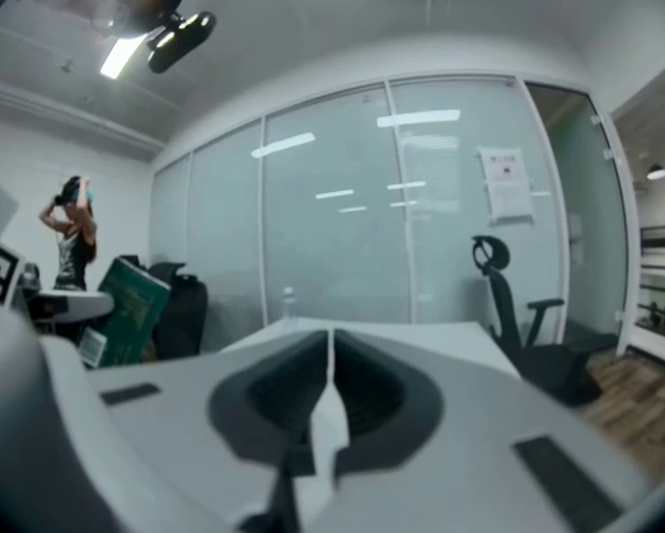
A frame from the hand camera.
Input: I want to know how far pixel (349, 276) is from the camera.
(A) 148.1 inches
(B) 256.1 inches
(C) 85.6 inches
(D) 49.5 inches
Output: D
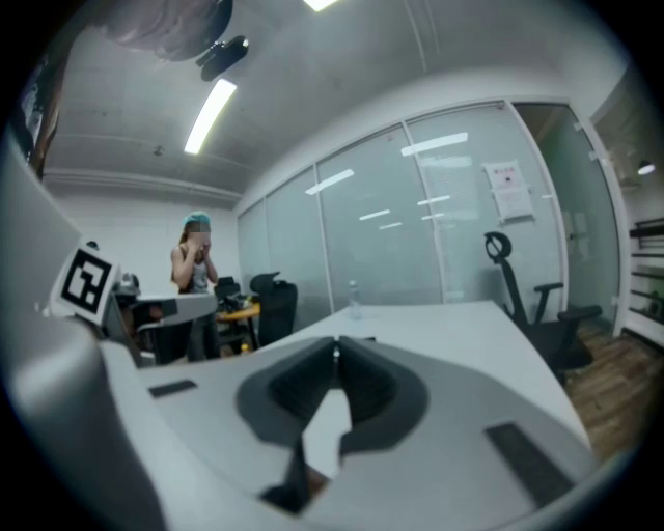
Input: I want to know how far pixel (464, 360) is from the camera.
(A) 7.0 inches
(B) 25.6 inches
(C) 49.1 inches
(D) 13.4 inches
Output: D
